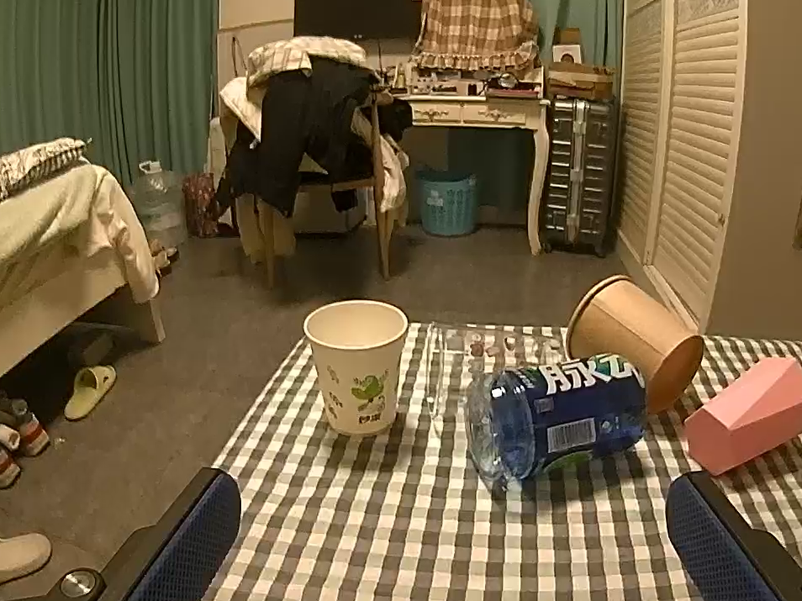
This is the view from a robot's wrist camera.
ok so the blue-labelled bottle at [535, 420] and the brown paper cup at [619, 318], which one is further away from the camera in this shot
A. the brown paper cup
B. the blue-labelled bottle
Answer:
A.
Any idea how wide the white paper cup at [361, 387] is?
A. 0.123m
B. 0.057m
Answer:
B.
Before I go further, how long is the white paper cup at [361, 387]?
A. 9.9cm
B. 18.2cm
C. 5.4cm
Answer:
A.
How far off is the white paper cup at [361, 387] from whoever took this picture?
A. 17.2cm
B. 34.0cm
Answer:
B.
